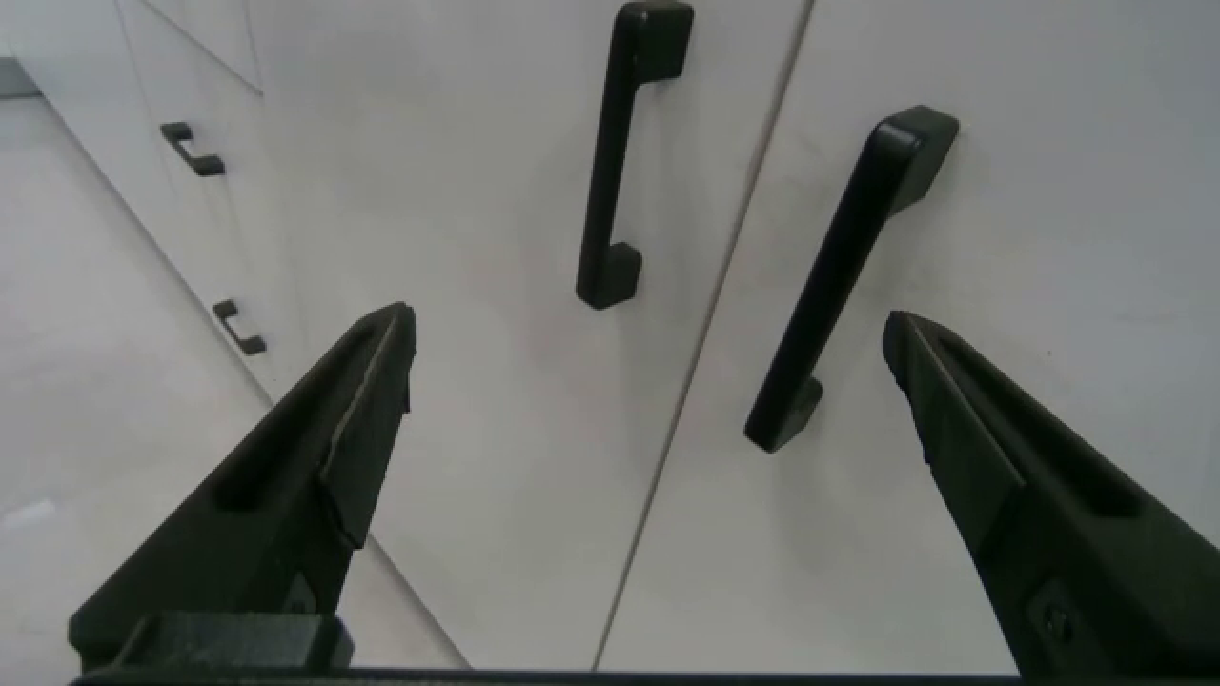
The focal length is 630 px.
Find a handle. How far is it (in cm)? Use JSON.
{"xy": [912, 136], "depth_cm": 13.8}
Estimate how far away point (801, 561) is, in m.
0.245
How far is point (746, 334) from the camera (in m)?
0.224
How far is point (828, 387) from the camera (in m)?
0.207
